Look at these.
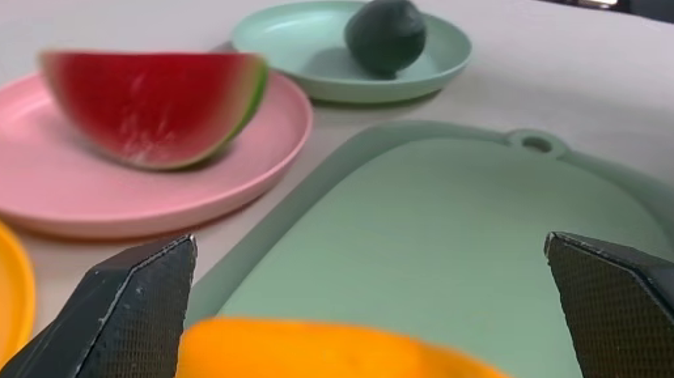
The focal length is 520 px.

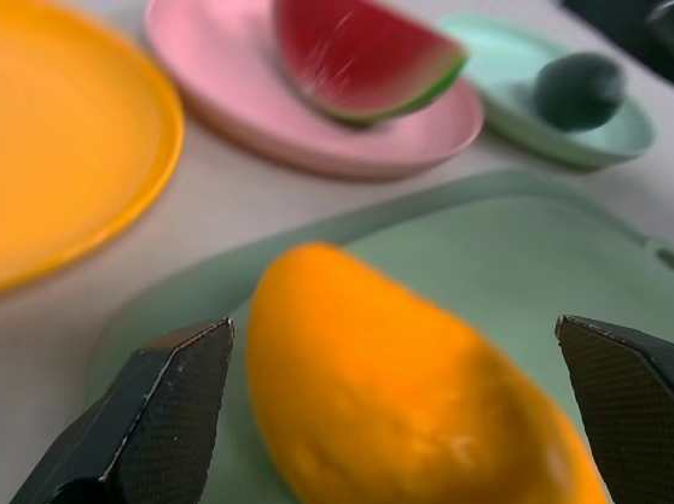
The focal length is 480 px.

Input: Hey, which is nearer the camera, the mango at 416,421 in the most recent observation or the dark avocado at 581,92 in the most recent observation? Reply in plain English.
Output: Of the mango at 416,421 in the most recent observation and the dark avocado at 581,92 in the most recent observation, the one in front from the camera's view is the mango.
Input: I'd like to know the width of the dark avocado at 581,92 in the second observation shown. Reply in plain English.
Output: In reality, the dark avocado at 581,92 in the second observation shown is 63 millimetres wide.
